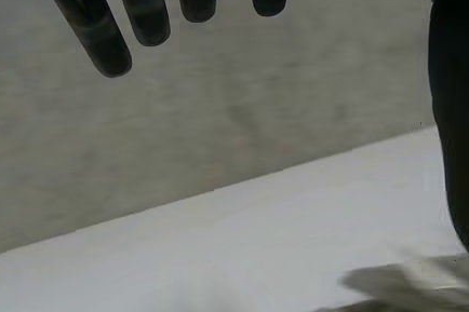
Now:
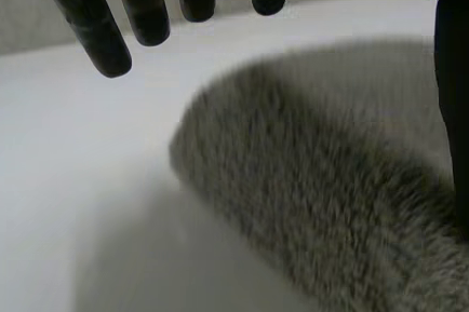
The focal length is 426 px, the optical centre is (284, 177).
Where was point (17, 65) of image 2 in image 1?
[89, 240]
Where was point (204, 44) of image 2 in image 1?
[262, 203]
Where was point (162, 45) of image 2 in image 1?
[222, 208]
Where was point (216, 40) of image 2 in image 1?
[271, 198]
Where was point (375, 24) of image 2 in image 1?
[416, 167]
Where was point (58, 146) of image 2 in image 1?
out of view
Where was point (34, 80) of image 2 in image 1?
[108, 255]
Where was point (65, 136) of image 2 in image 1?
out of view
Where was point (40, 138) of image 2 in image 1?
out of view
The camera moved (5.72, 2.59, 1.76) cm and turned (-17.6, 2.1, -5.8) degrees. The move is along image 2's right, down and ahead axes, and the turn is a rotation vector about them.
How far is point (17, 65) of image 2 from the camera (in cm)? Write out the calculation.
Same point in image 1: (89, 240)
Lens distortion: small
With the camera's turn undone = (89, 240) rotated by (17.6, -2.1, 5.8) degrees = (69, 87)
Shift in x = 69 − 17 = 52 px
Pixels from centre = 69 − 284 = -215 px
Depth = (focal length × move right − pixels from centre × move ahead) ÷ shift = (426 × 5.72 − (-215) × 1.76) ÷ 52 = (2436.72 − (-378.4)) ÷ 52 = 2815.12 ÷ 52 = 54.1 cm
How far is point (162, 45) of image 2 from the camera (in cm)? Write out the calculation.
Same point in image 1: (222, 208)
Lens distortion: small
With the camera's turn undone = (222, 208) rotated by (17.6, -2.1, 5.8) degrees = (208, 68)
Shift in x = 208 − 162 = 46 px
Pixels from centre = 208 − 284 = -76 px
Depth = (focal length × move right − pixels from centre × move ahead) ÷ shift = (426 × 5.72 − (-76) × 1.76) ÷ 46 = (2436.72 − (-133.76)) ÷ 46 = 2570.48 ÷ 46 = 55.9 cm
